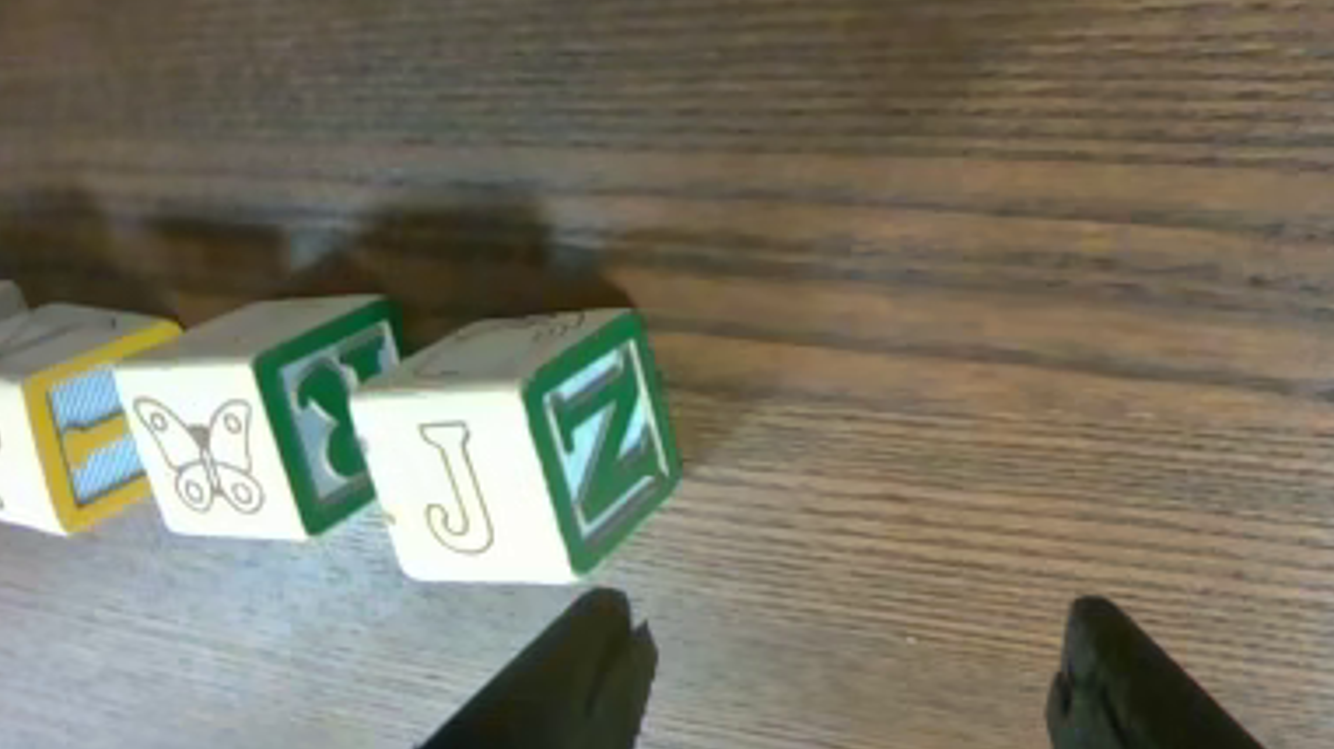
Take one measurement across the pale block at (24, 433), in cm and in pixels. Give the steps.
Physical span ≈ 3.8 cm
Edges: (8, 520), (49, 307)
Span in the image = sqrt((49 - 8)^2 + (520 - 307)^2) = 217 px
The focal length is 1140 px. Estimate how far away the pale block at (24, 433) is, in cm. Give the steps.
Distance = focal length * physical span / span in the image = 1140 * 3.8 / 217 = 20.0 cm
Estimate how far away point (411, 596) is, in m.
0.207
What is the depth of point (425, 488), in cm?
15.3
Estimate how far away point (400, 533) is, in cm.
15.7
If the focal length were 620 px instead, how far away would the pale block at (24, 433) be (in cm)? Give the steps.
Distance = focal length * physical span / span in the image = 620 * 3.8 / 217 = 10.9 cm
